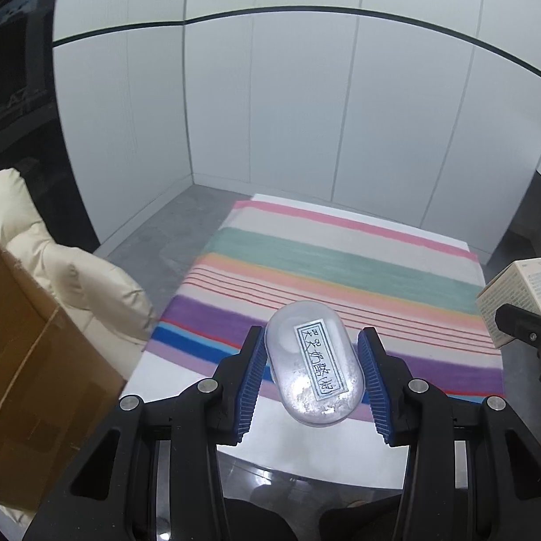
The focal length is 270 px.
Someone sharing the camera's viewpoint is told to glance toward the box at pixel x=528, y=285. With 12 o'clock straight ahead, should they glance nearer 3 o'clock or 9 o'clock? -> 3 o'clock
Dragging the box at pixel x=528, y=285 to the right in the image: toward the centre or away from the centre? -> away from the centre
